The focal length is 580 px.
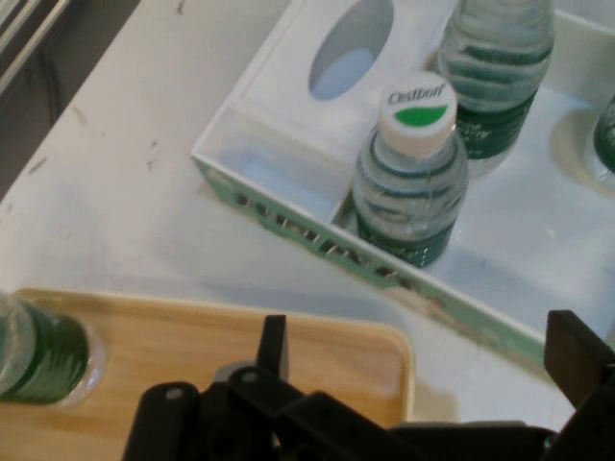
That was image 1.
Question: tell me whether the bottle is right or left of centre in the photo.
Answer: right

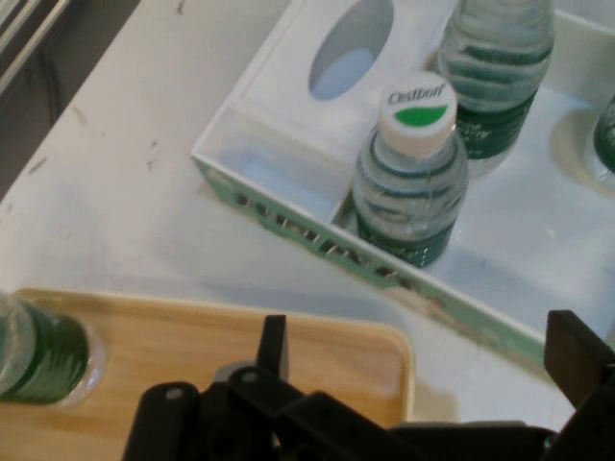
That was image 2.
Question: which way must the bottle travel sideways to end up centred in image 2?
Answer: left

